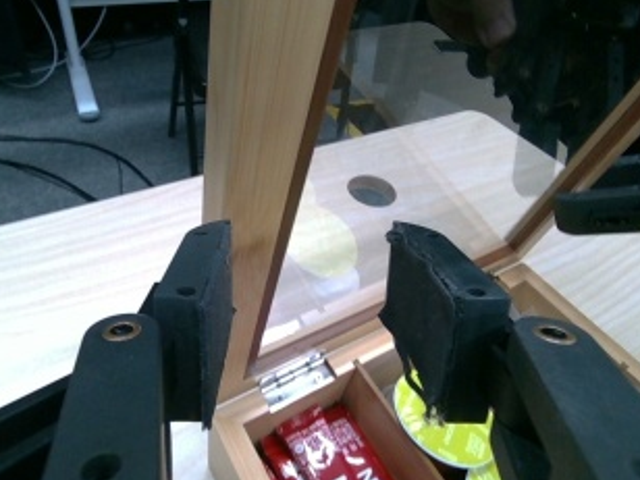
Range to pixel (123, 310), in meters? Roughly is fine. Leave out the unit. 0.32
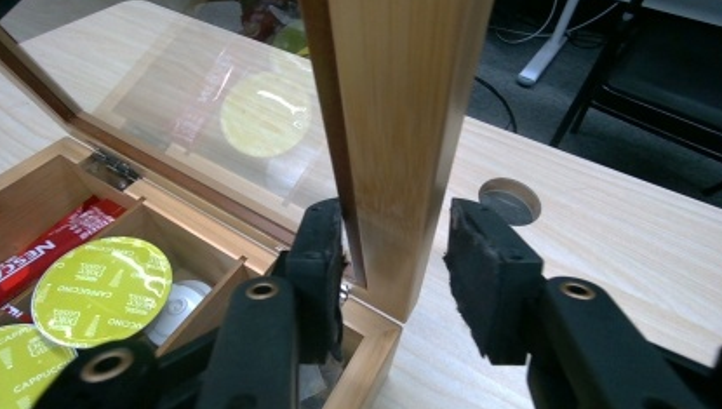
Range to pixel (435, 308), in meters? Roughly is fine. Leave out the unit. 0.25
